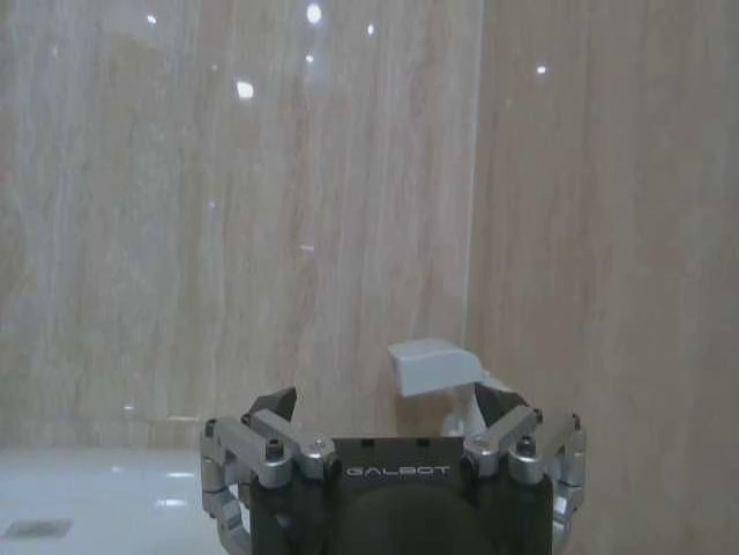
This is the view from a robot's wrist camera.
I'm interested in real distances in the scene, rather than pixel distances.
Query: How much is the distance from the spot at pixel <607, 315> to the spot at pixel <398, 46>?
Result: 41.4cm
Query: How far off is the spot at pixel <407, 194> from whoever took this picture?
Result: 55.2cm
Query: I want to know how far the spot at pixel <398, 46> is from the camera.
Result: 57.4cm
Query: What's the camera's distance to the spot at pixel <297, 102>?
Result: 53.5cm
